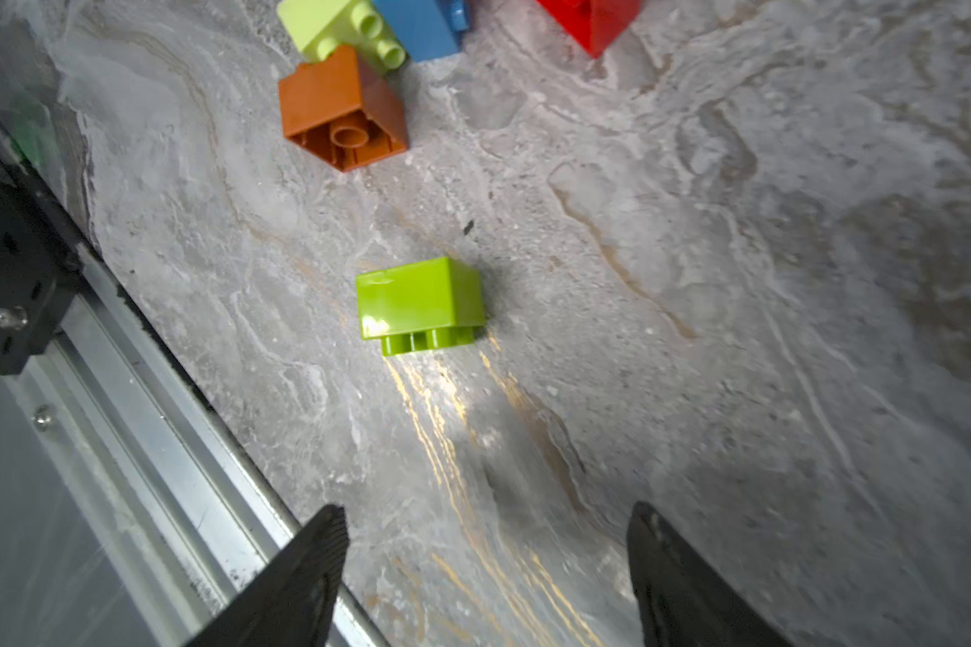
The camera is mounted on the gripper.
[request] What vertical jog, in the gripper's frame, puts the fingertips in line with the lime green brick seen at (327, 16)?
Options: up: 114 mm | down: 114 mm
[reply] up: 114 mm
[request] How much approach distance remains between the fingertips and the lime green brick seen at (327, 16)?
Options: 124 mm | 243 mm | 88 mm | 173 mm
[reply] 88 mm
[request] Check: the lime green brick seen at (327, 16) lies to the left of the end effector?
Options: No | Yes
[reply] Yes
